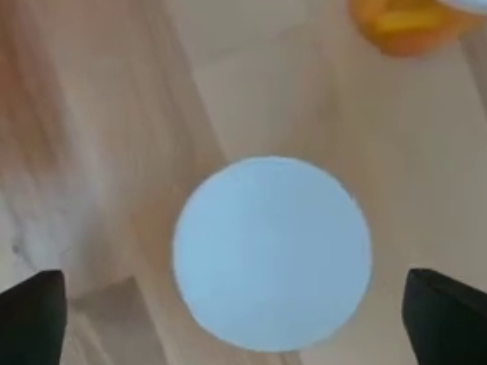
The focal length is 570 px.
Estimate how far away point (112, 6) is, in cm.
19.4
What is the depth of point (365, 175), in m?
0.191
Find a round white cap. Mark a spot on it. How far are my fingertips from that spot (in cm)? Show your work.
Where the fingertips would meet: at (241, 296), depth ~ 11.0 cm
Round white cap: at (273, 238), depth ~ 12.7 cm
Forward = object depth - fingertip depth = 12.7 - 11.0 = 1.7 cm
Right of the fingertips ~ 0.9 cm
Down from the fingertips ~ -1.0 cm
Total distance = sqrt(forward**2 + right**2 + down**2) = sqrt(1.7**2 + 0.9**2 + (-1.0)**2) = 2.2 cm
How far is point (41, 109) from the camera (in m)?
0.196
